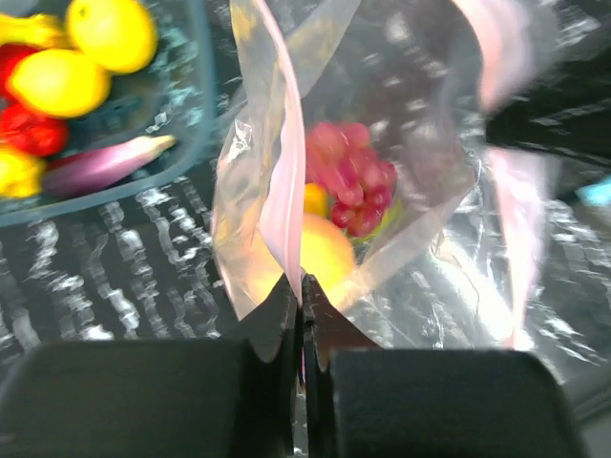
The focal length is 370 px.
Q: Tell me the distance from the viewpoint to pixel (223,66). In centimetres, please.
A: about 41.3 cm
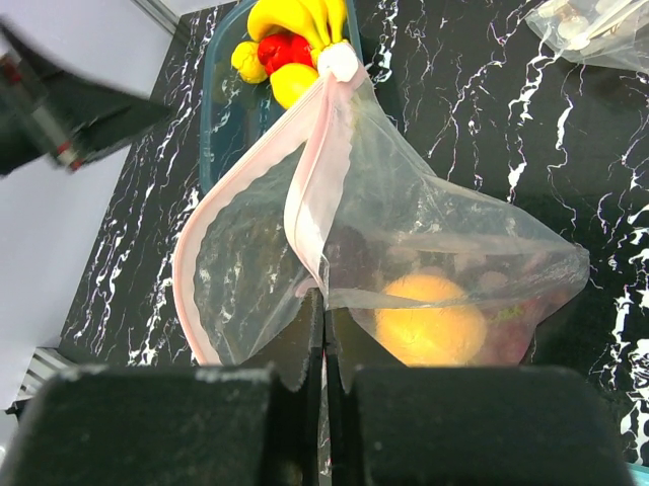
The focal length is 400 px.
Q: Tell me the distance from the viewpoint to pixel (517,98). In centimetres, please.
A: about 43.9 cm
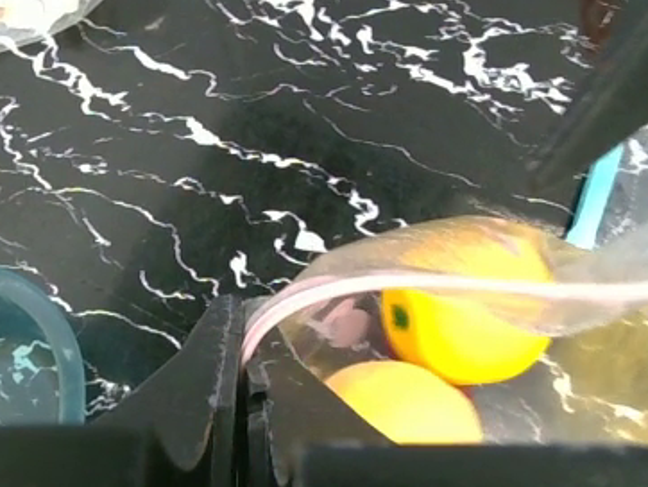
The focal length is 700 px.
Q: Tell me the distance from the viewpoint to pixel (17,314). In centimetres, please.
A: about 44.4 cm
